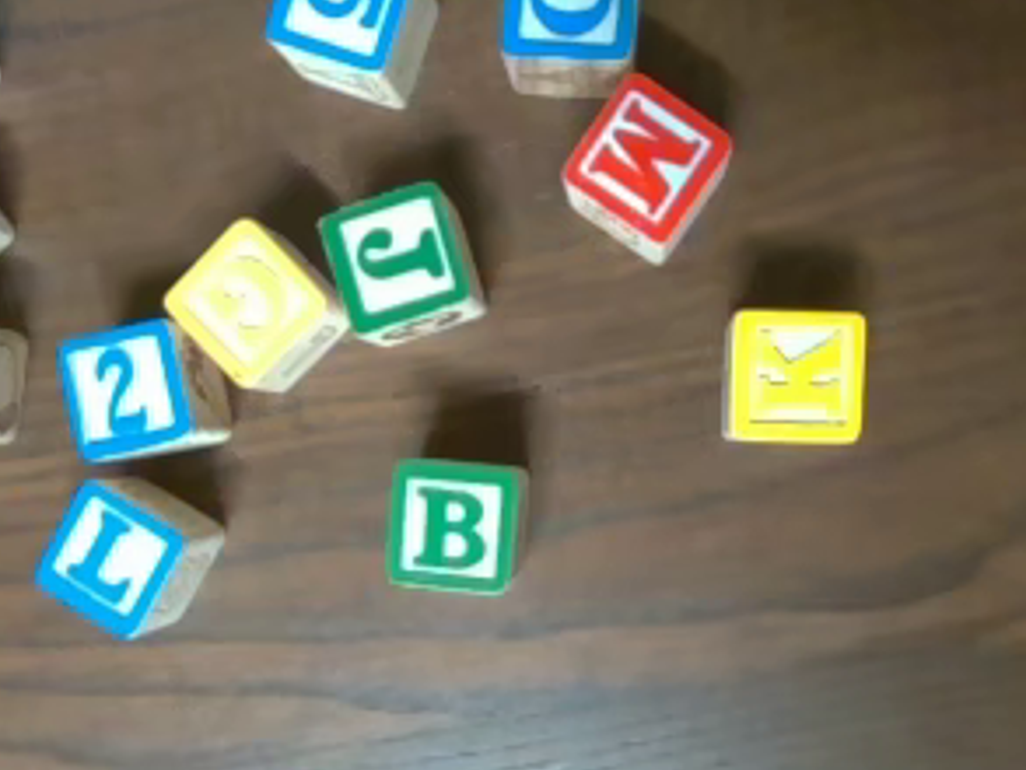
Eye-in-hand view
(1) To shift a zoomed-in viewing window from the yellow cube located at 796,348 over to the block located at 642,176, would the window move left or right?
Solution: left
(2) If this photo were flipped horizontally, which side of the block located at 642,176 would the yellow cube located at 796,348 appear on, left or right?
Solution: left
